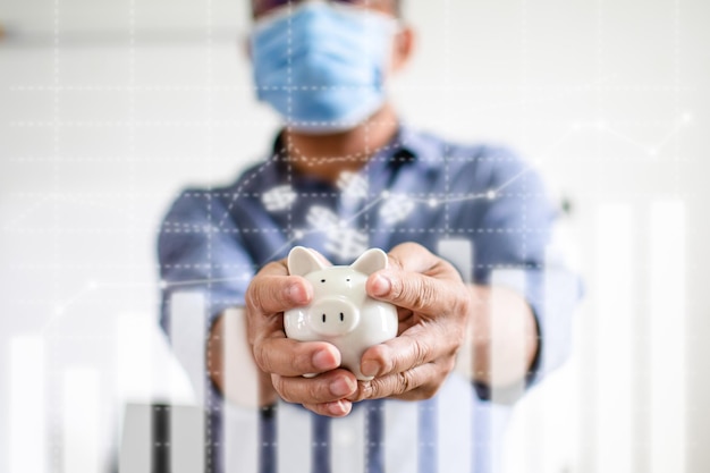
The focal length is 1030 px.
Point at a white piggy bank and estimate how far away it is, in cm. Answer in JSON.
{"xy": [340, 306], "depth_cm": 66.7}
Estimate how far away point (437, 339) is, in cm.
74.4
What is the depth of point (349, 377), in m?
0.689
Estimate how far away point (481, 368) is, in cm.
99.6
